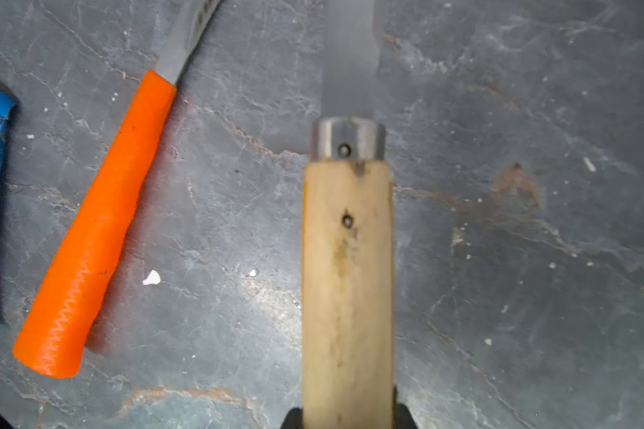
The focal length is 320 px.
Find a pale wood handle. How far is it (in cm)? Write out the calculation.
Pixel: (347, 244)
Edge pixels: (302, 345), (393, 344)
Span in the image = √((393 − 302)² + (345 − 344)²) = 91 px
Real span ≈ 2.0 cm
Depth = focal length × real span / span in the image = 320 × 2.0 / 91 = 7.0 cm
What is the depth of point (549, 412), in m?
0.130
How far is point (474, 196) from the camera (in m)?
0.128
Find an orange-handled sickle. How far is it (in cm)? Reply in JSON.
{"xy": [70, 296], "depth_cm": 15.0}
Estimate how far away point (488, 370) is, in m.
0.134
